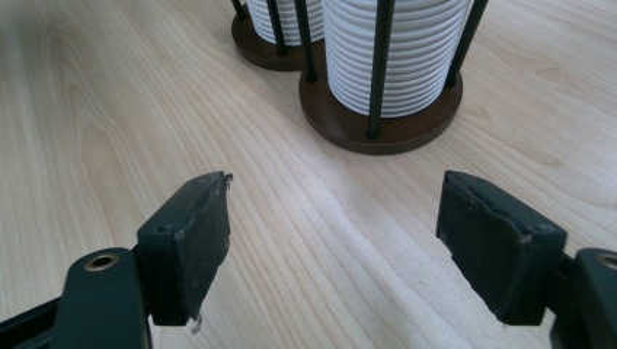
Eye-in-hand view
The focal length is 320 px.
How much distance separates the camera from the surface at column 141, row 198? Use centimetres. about 20.4 cm
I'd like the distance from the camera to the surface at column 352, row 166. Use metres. about 0.195 m
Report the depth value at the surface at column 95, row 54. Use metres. about 0.294 m
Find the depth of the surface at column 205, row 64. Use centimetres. about 26.5 cm
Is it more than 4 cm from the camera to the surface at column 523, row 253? yes
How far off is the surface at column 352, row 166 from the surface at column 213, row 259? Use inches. about 4.9 in
